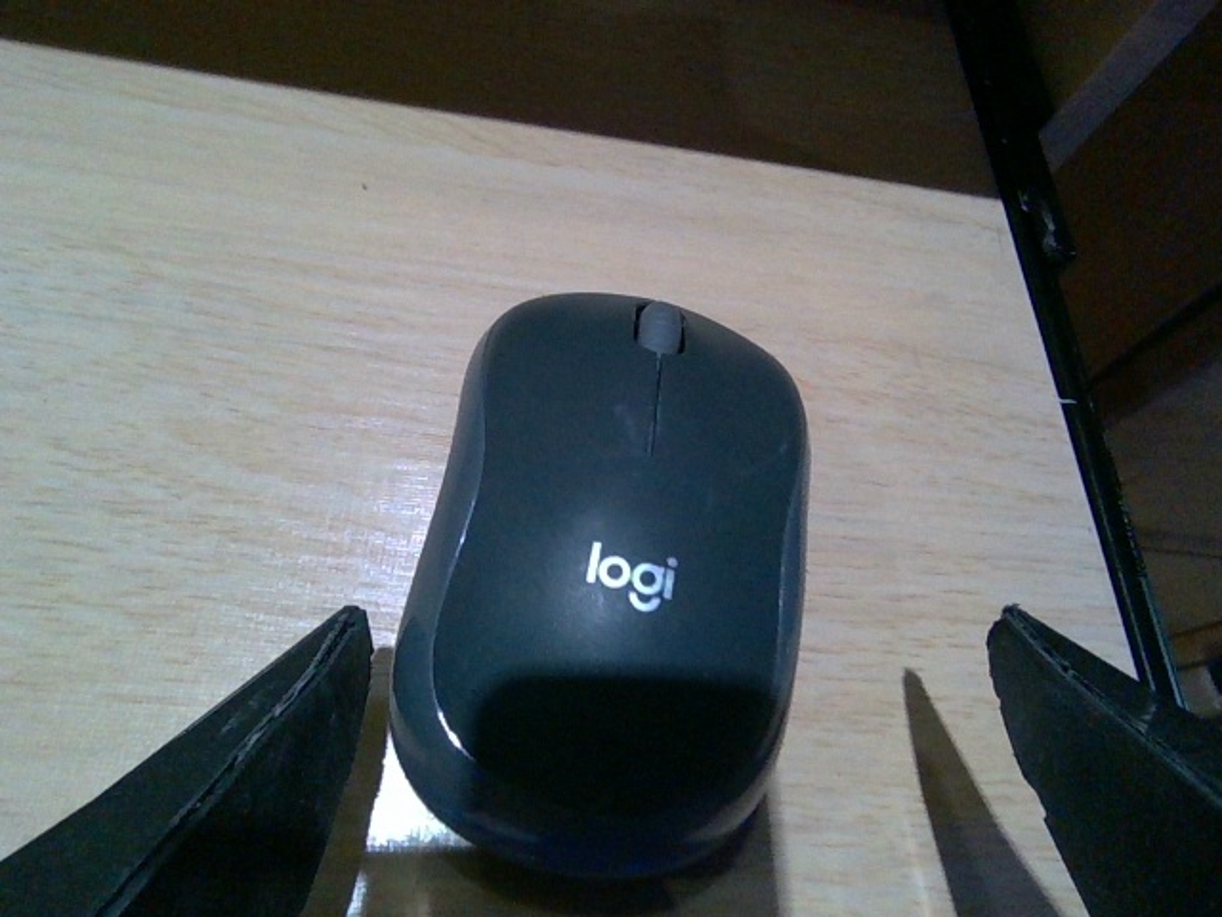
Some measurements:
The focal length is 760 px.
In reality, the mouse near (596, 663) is 0.05 m wide.
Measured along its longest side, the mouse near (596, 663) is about 0.09 m.
